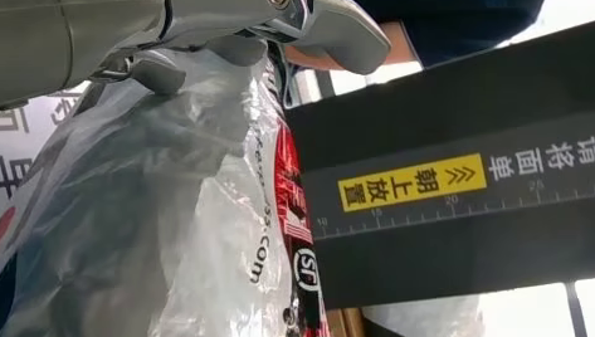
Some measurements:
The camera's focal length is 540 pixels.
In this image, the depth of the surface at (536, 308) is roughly 93 inches.
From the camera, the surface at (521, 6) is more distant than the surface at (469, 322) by 17 inches.
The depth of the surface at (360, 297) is 14 inches.
